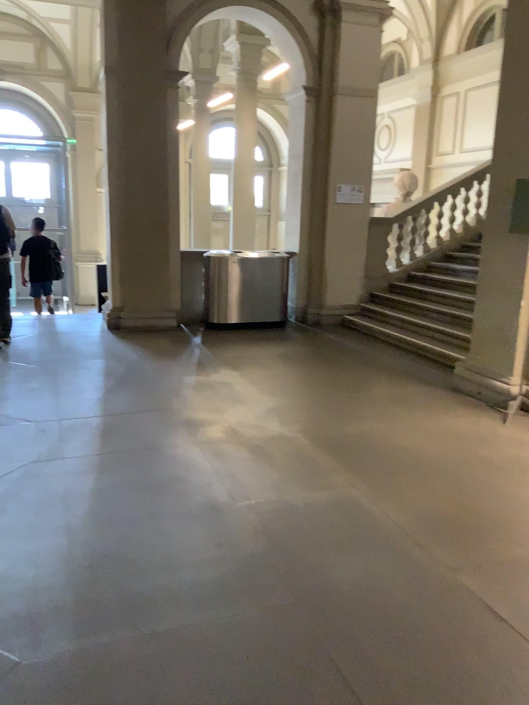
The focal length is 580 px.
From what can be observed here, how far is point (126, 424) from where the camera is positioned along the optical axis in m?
4.20

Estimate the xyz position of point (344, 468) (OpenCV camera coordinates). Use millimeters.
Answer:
(495, 755, 3574)

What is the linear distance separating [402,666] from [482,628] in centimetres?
40

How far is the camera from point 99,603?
2281mm

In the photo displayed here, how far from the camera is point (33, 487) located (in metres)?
3.19

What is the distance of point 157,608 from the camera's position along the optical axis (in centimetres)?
226

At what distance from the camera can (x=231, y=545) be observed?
8.88ft

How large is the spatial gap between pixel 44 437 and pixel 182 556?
172 centimetres

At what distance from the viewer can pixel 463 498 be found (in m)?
3.24

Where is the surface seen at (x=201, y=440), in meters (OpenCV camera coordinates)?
(-0.42, 0.65, 3.95)

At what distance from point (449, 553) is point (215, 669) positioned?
4.13 feet

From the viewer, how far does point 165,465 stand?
11.6ft

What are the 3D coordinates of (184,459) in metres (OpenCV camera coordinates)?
(-0.49, 0.72, 3.63)

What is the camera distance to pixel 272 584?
7.98ft

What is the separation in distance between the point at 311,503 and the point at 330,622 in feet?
3.06

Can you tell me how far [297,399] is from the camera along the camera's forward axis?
4.86m

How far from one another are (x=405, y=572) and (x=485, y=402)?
268 centimetres
